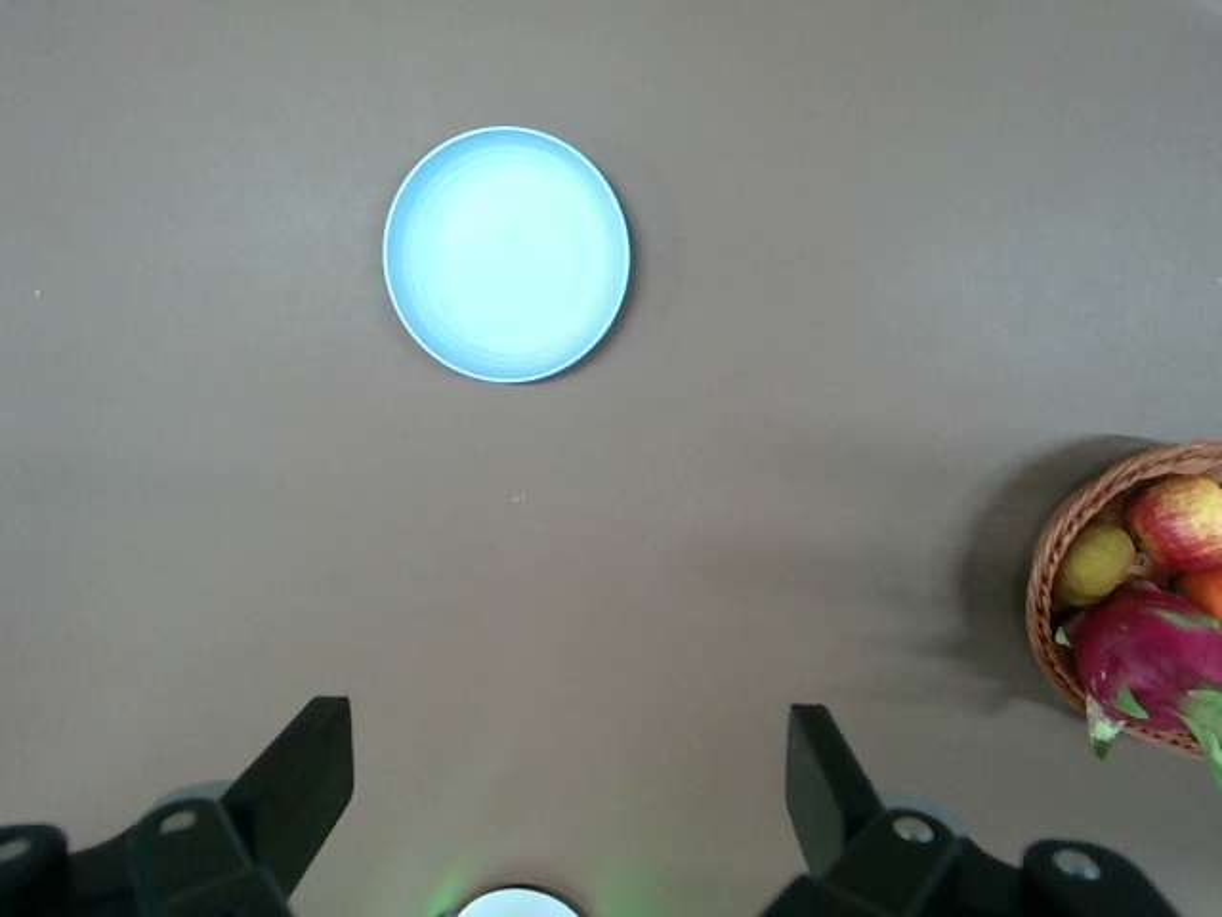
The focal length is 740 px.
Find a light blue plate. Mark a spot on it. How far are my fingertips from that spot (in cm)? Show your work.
Where the fingertips would meet: pixel (570, 746), depth ≈ 16.4 cm
Light blue plate: pixel (506, 230), depth ≈ 60.6 cm
Forward = object depth − fingertip depth = 60.6 − 16.4 = 44.2 cm
Right of the fingertips ≈ -8.0 cm
Down from the fingertips ≈ -25.6 cm
Straight-line distance = √(forward² + right² + down²) = √(44.2² + (-8.0)² + (-25.6)²) = 51.7 cm
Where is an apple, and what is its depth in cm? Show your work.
Location: (1173, 516)
Edge pixels: (1173, 476), (1173, 570)
Size in the image = 570 − 476 = 94 px
Physical size ≈ 7.2 cm
Distance = focal length × physical size ÷ size in the image = 740 × 7.2 ÷ 94 = 56.7 cm
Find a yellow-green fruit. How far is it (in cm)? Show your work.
Location: (1100, 554)
Edge pixels: (1076, 604), (1115, 525)
Size in the image = √((1115 − 1076)² + (604 − 525)²) = 88 px
Physical size ≈ 6.9 cm
Distance = focal length × physical size ÷ size in the image = 740 × 6.9 ÷ 88 = 58.0 cm
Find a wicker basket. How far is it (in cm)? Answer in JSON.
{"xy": [1096, 501], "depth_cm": 56.4}
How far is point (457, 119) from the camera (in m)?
0.598
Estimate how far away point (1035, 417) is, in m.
0.619
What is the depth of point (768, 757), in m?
0.684
